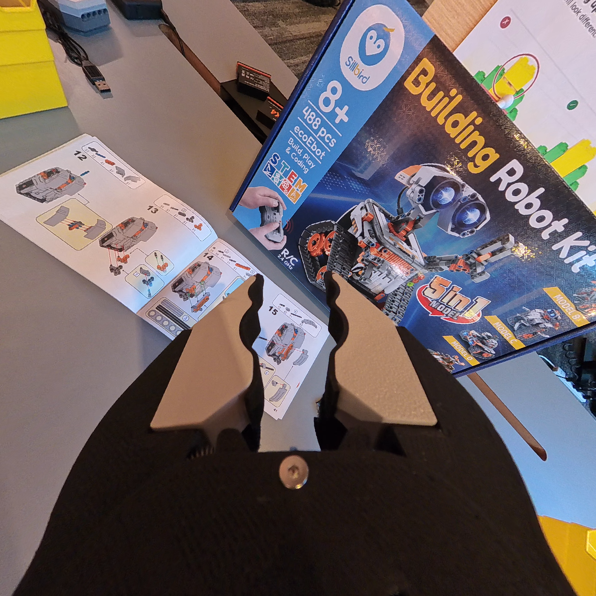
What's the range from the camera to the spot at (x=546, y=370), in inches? About 19.0 inches
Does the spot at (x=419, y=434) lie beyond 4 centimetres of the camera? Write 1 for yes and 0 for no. 1
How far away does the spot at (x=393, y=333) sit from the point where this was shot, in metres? About 0.091 metres
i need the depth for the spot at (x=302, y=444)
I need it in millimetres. About 272 millimetres
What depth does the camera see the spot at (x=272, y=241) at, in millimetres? About 295 millimetres
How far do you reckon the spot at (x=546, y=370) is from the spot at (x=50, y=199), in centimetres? About 80.0 centimetres
